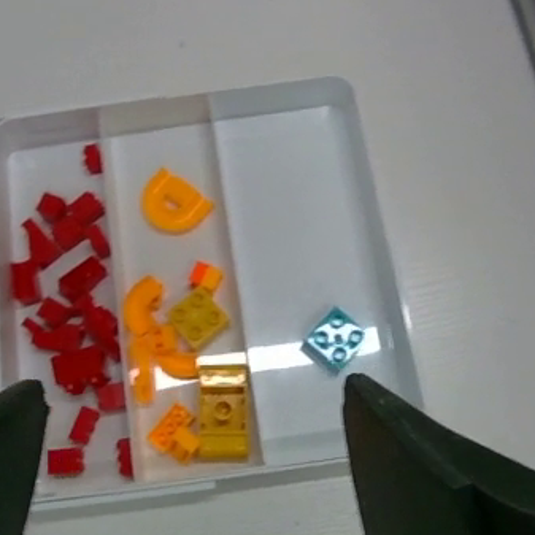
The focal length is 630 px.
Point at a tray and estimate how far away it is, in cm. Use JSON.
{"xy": [292, 232], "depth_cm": 45.4}
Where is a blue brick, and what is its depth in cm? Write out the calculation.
Location: (334, 340)
Opposite edges: (318, 361), (352, 319)
Apparent size = √((352 - 318)² + (361 - 319)²) = 54 px
Actual size ≈ 3.6 cm
Depth = focal length × actual size / apparent size = 630 × 3.6 / 54 = 42.0 cm
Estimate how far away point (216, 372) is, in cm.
41.2
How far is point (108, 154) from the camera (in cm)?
46.1
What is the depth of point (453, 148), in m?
0.47
